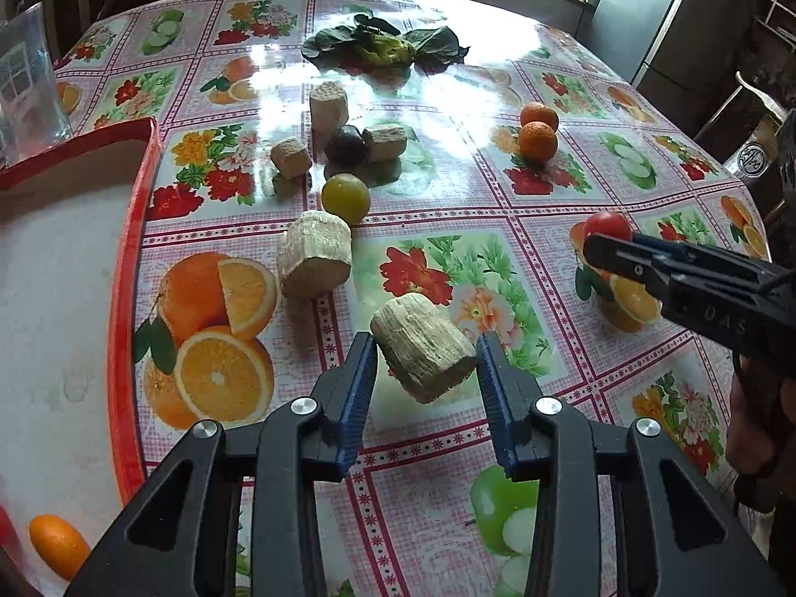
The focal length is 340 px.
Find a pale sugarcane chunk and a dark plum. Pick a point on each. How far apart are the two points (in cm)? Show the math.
Pale sugarcane chunk: pixel (423, 353), depth ≈ 10.7 cm
Dark plum: pixel (347, 144), depth ≈ 19.8 cm
Difference in the image plane ≈ 11.0 cm
Depth difference = 19.8 − 10.7 = 9.1 cm
Straight-line distance = √(difference in the image plane² + depth difference²) = √(11.0² + 9.1²) = 14.3 cm
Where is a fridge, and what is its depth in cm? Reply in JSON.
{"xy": [658, 13], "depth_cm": 89.3}
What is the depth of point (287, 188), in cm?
19.1
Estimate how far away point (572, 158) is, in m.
0.291
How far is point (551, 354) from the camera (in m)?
0.162
